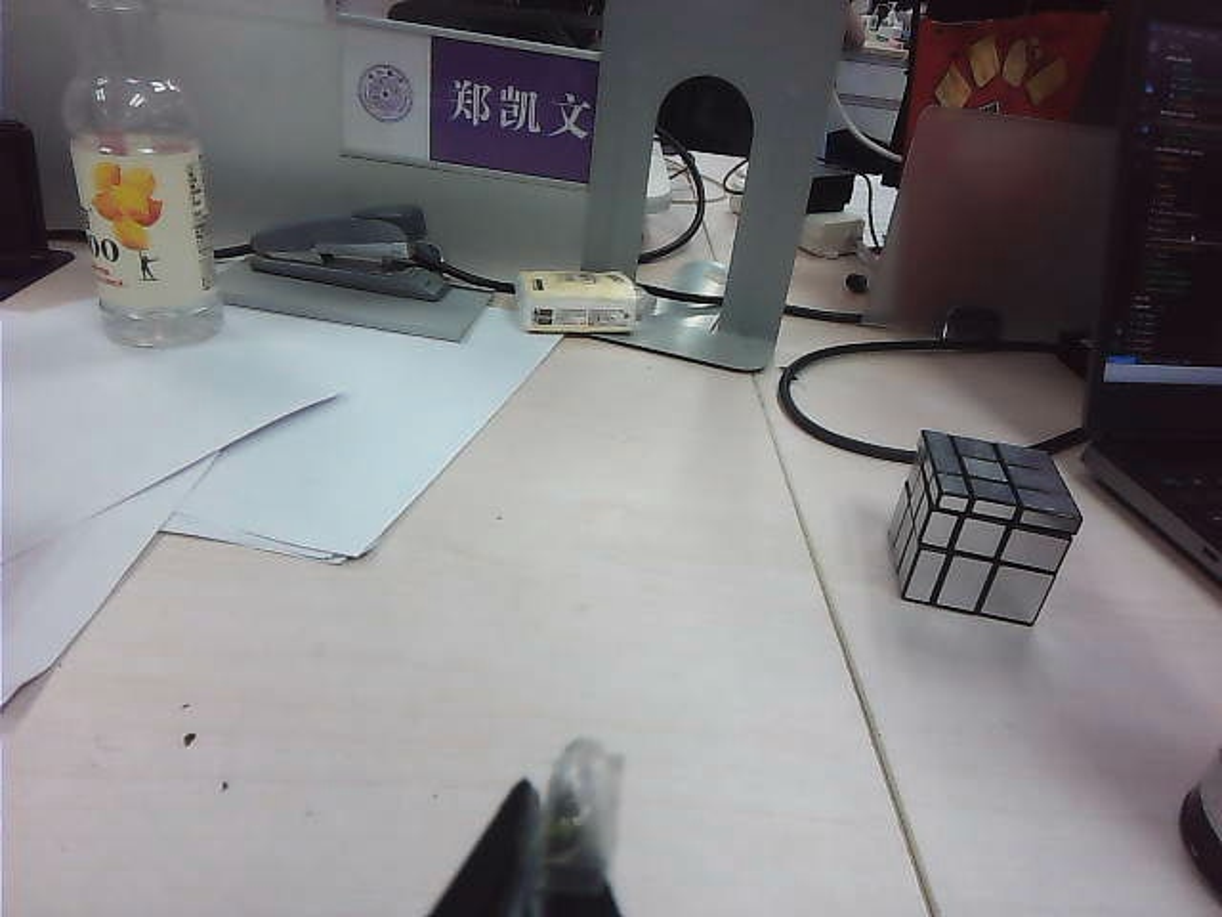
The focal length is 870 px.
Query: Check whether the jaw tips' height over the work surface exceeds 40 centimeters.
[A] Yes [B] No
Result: [B] No
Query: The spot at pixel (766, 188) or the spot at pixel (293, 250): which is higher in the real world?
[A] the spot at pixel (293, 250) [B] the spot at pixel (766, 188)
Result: [B] the spot at pixel (766, 188)
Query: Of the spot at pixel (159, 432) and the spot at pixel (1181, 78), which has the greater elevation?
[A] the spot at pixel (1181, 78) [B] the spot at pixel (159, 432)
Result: [A] the spot at pixel (1181, 78)
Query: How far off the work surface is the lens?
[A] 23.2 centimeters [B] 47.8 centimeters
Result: [A] 23.2 centimeters
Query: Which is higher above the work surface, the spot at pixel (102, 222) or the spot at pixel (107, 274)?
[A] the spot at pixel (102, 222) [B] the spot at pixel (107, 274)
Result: [A] the spot at pixel (102, 222)
